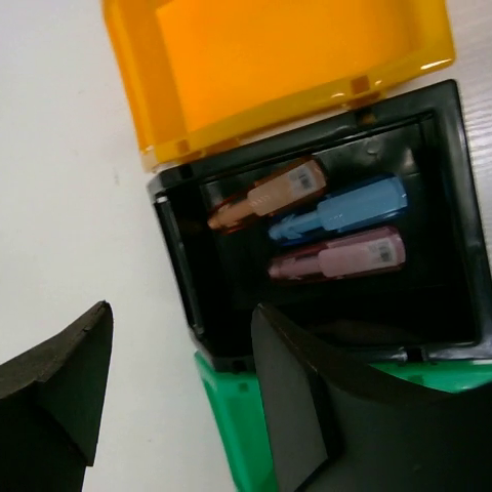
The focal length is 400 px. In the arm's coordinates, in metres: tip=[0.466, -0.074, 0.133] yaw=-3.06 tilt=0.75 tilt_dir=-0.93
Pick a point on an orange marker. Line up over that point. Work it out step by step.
Orange marker: at (270, 193)
Where the gripper would land: (275, 239)
Error right in the picture ≈ -0.004 m
Error up in the picture ≈ 0.030 m
Picture right, in the arm's axes = (cos(yaw), sin(yaw)) = (cos(-3.06), sin(-3.06)) = (-0.997, -0.082)
Picture up, in the arm's axes = (-sin(yaw), cos(yaw)) = (0.082, -0.997)
Move = error right × picture right + error up × picture up = -0.004 × (-0.997, -0.082) + 0.030 × (0.082, -0.997) = (0.006, -0.030) m
Target = tip + move = (0.466, -0.074) + (0.006, -0.030) = (0.472, -0.104) m
Length of the move = √(0.006² + (-0.030)²) = 0.031 m
Lined up already (within 0.02 m)? 0.031 ≥ 0.02, so no
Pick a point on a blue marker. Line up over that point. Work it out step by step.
Blue marker: at (341, 208)
Where the gripper would land: (275, 239)
Error right in the picture ≈ 0.040 m
Error up in the picture ≈ 0.023 m
Picture right, in the arm's axes = (cos(yaw), sin(yaw)) = (cos(-3.06), sin(-3.06)) = (-0.997, -0.082)
Picture up, in the arm's axes = (-sin(yaw), cos(yaw)) = (0.082, -0.997)
Move = error right × picture right + error up × picture up = 0.040 × (-0.997, -0.082) + 0.023 × (0.082, -0.997) = (-0.038, -0.026) m
Target = tip + move = (0.466, -0.074) + (-0.038, -0.026) = (0.428, -0.100) m
Length of the move = √((-0.038)² + (-0.026)²) = 0.046 m
Lined up already (within 0.02 m)? 0.046 ≥ 0.02, so no
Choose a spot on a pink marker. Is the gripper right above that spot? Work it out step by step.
Pink marker: at (336, 254)
Where the gripper would land: (275, 239)
Error right in the picture ≈ 0.039 m
Error up in the picture ≈ -0.005 m
Picture right, in the arm's axes = (cos(yaw), sin(yaw)) = (cos(-3.06), sin(-3.06)) = (-0.997, -0.082)
Picture up, in the arm's axes = (-sin(yaw), cos(yaw)) = (0.082, -0.997)
Move = error right × picture right + error up × picture up = 0.039 × (-0.997, -0.082) + (-0.005) × (0.082, -0.997) = (-0.039, 0.002) m
Target = tip + move = (0.466, -0.074) + (-0.039, 0.002) = (0.427, -0.072) m
Length of the move = √((-0.039)² + 0.002²) = 0.039 m
Lined up (within 0.02 m)? 0.039 ≥ 0.02, so no
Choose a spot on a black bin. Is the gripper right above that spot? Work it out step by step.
Black bin: at (176, 246)
Where the gripper would land: (275, 239)
Error right in the picture ≈ -0.059 m
Error up in the picture ≈ -0.004 m
Picture right, in the arm's axes = (cos(yaw), sin(yaw)) = (cos(-3.06), sin(-3.06)) = (-0.997, -0.082)
Picture up, in the arm's axes = (-sin(yaw), cos(yaw)) = (0.082, -0.997)
Move = error right × picture right + error up × picture up = -0.059 × (-0.997, -0.082) + (-0.004) × (0.082, -0.997) = (0.058, 0.009) m
Target = tip + move = (0.466, -0.074) + (0.058, 0.009) = (0.524, -0.065) m
Length of the move = √(0.058² + 0.009²) = 0.059 m
Lined up (within 0.02 m)? 0.059 ≥ 0.02, so no
